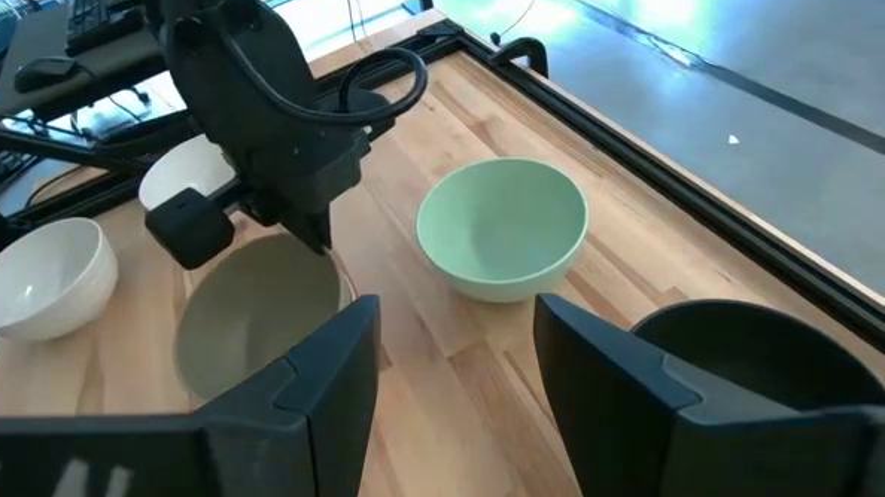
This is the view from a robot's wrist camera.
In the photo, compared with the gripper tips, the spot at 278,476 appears lower.
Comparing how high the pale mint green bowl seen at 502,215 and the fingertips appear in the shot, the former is higher.
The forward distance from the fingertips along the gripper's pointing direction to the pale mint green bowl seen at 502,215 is 37.6 centimeters.
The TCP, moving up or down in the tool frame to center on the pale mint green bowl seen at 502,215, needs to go 10.3 centimeters down.
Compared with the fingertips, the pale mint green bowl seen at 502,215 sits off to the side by 7.6 centimeters right.
